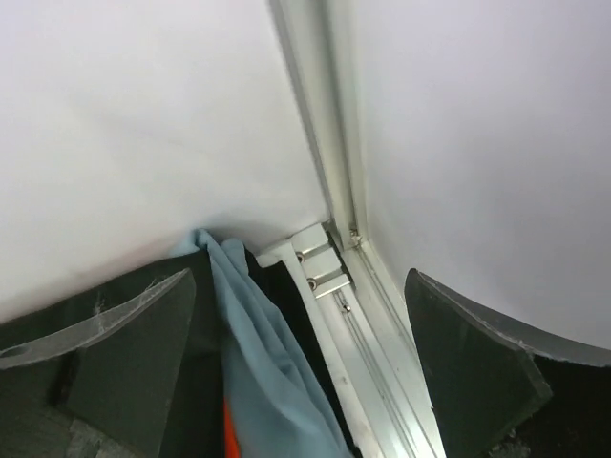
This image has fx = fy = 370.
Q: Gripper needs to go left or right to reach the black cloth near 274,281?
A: Left
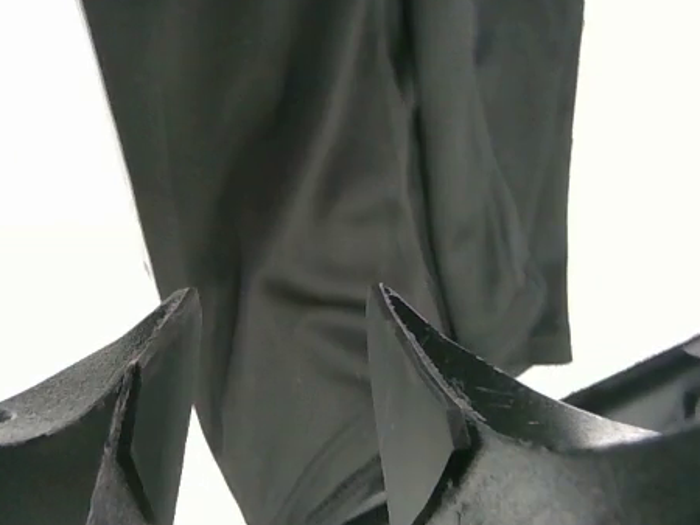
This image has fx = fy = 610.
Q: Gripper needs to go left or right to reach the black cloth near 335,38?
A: Right
